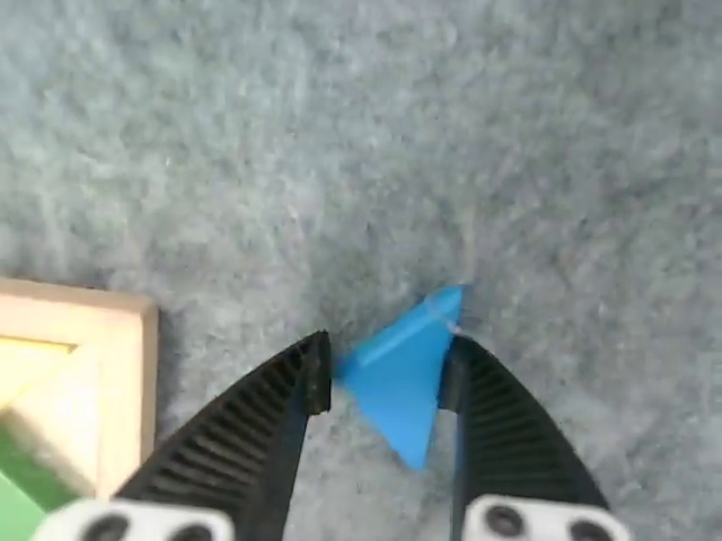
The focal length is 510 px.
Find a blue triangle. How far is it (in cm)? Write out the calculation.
Pixel: (392, 372)
Edges: (349, 356), (439, 377)
Apparent size = sqrt((439 - 349)^2 + (377 - 356)^2) = 92 px
True size ≈ 2.2 cm
Depth = focal length * true size / apparent size = 510 * 2.2 / 92 = 12.2 cm
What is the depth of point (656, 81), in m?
0.104
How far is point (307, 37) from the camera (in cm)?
10.3
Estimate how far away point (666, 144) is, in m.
0.108
